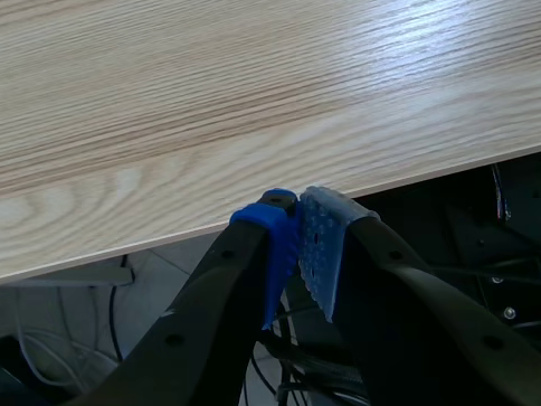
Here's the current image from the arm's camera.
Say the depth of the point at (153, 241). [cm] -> 18.7 cm
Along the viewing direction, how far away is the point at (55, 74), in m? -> 0.205 m
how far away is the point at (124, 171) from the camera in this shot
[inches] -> 7.6 in
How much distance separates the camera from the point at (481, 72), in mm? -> 188 mm
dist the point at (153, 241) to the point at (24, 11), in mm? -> 136 mm
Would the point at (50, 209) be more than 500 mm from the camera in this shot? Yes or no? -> no
